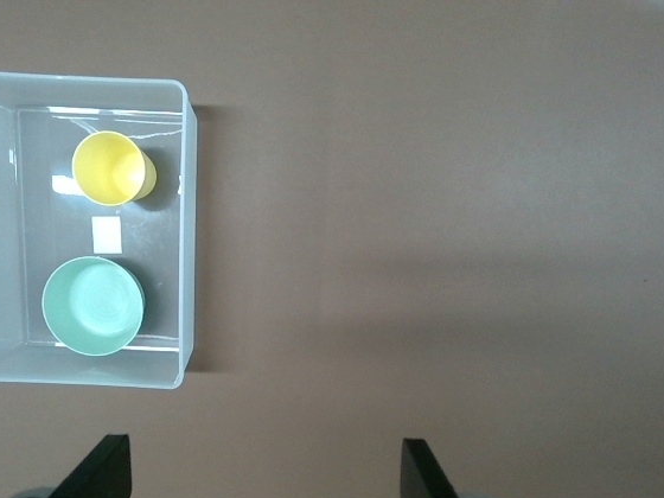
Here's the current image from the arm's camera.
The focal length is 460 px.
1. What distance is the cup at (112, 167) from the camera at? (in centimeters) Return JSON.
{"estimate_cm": 55.3}
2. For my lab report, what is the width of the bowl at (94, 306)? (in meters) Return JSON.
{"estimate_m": 0.121}
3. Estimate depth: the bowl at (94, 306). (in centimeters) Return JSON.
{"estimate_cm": 58.4}
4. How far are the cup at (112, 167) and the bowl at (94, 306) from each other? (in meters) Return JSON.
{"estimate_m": 0.175}
